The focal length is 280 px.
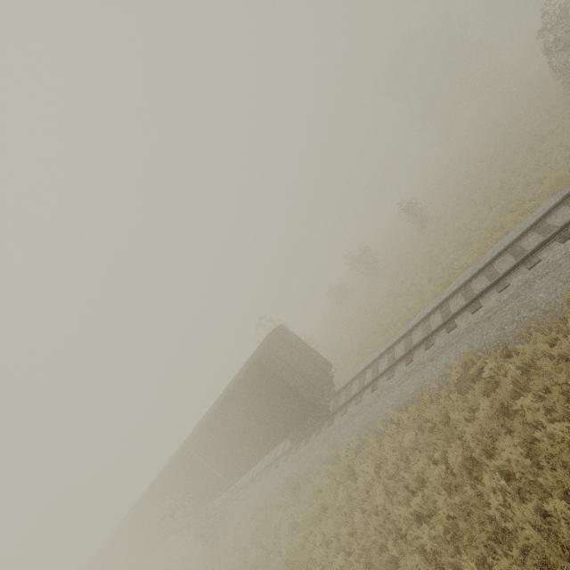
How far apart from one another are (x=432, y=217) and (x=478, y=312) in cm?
1896

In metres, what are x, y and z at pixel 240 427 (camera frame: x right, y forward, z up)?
(-2.40, 15.22, -7.63)

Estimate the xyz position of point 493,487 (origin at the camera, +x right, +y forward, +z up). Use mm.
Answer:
(4271, 5828, -4143)

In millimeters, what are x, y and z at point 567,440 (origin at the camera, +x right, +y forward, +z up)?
(5135, 5176, -2822)

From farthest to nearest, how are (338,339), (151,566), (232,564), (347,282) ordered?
(347,282)
(151,566)
(338,339)
(232,564)

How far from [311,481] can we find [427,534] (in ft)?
25.6

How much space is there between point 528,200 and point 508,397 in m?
10.5

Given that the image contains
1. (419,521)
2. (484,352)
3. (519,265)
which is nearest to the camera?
(419,521)

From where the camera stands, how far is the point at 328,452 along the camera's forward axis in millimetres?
12352

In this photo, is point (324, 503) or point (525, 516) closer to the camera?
point (525, 516)

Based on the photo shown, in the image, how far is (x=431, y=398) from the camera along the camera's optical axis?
9320 mm

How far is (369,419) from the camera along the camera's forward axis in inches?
444

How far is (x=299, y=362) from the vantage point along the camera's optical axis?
47.7 ft

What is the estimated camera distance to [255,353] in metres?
14.2

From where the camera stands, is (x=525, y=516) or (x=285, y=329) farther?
(x=285, y=329)

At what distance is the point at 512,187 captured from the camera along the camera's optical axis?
15.4 metres

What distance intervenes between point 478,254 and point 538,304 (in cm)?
527

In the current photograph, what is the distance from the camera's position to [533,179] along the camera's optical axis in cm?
1363

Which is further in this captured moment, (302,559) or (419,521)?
(302,559)

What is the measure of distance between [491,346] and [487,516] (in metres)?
4.44

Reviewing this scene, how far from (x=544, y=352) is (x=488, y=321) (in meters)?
2.15

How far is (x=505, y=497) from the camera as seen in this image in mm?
5656

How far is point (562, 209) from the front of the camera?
9.31 m
